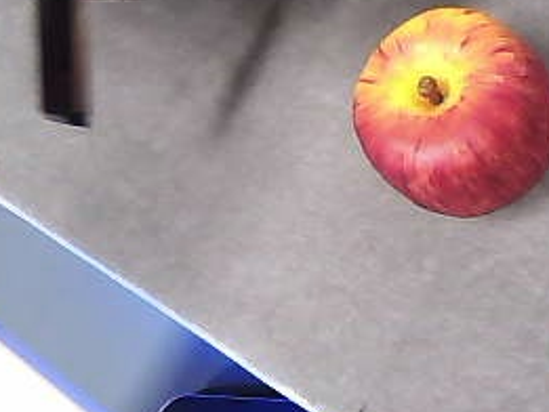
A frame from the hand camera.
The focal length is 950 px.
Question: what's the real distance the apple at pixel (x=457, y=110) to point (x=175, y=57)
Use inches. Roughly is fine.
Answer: 7 in

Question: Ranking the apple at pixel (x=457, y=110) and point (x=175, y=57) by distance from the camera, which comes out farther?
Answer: Point (x=175, y=57)

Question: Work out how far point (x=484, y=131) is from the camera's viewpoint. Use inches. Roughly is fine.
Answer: 12 in

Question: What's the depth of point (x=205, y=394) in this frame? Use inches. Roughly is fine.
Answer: 45 in

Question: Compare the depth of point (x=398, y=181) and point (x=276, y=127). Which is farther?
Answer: Point (x=276, y=127)

